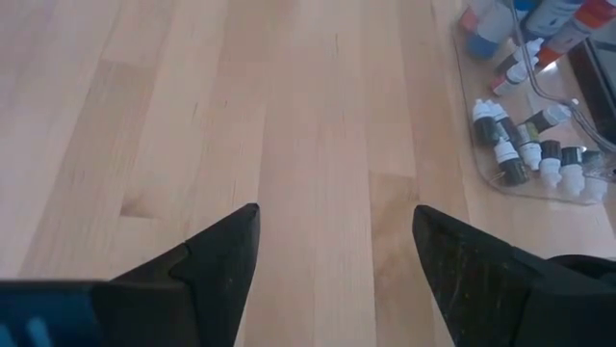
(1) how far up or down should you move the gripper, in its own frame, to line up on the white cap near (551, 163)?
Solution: It's 38 mm down.
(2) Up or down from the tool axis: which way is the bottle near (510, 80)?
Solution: Go up.
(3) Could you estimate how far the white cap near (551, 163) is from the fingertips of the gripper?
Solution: It's 290 mm.
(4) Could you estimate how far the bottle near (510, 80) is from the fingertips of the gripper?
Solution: It's 310 mm.
